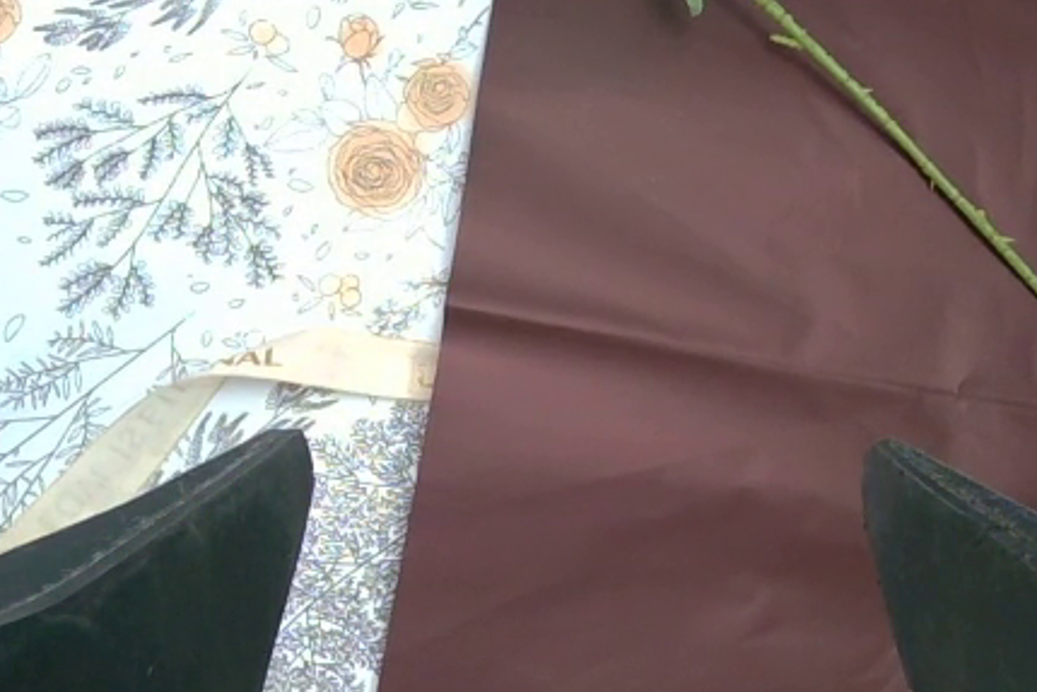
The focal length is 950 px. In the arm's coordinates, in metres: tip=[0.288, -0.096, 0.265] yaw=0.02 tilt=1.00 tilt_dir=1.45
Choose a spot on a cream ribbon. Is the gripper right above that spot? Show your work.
Cream ribbon: at (317, 358)
Going straight down, the gripper lands at: (460, 448)
Error right in the picture ≈ -0.057 m
Error up in the picture ≈ 0.035 m
Picture right, in the arm's axes = (cos(yaw), sin(yaw)) = (cos(0.02), sin(0.02)) = (1.000, 0.020)
Picture up, in the arm's axes = (-sin(yaw), cos(yaw)) = (-0.020, 1.000)
Move = error right × picture right + error up × picture up = -0.057 × (1.000, 0.020) + 0.035 × (-0.020, 1.000) = (-0.058, 0.034) m
New position = tip + move = (0.288, -0.096) + (-0.058, 0.034) = (0.230, -0.062) m
Length of the move = √((-0.058)² + 0.034²) = 0.067 m
Lined up (within 0.02 m)? 0.067 ≥ 0.02, so no
